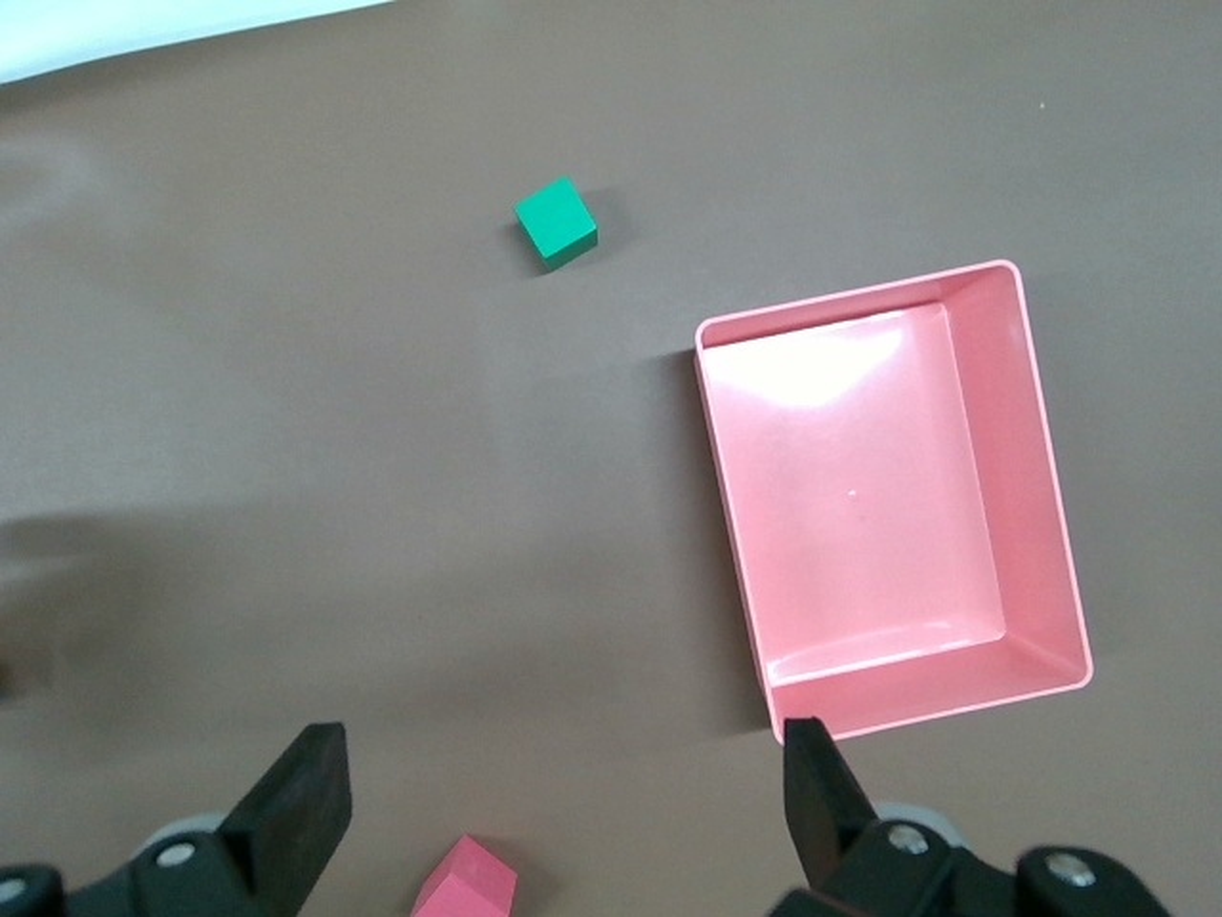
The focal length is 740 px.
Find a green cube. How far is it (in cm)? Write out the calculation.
Position in the image: (562, 230)
Opposite edges: (540, 191), (576, 254)
Apparent size = sqrt((576 - 540)^2 + (254 - 191)^2) = 73 px
Physical size ≈ 5.6 cm
Distance from the camera = focal length * physical size / apparent size = 740 * 5.6 / 73 = 56.8 cm
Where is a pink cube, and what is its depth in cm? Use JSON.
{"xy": [472, 883], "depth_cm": 59.0}
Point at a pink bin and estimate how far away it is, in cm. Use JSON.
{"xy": [875, 415], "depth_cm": 63.6}
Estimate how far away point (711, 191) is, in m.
0.632
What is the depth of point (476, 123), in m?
0.629
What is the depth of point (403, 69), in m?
0.628
